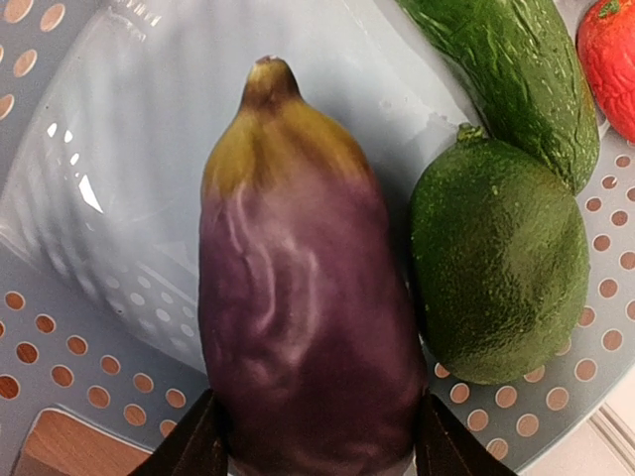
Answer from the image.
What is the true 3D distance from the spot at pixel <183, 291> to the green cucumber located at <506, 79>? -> around 5.1 inches
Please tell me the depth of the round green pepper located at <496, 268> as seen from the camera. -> around 3.1 inches
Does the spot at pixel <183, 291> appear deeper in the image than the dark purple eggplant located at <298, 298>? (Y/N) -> Y
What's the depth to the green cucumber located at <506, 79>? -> around 3.1 inches
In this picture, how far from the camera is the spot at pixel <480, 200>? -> around 3.2 inches
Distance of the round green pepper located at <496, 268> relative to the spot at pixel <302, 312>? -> around 2.0 inches
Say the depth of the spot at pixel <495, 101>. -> around 3.5 inches
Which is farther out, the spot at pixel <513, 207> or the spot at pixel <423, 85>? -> the spot at pixel <423, 85>
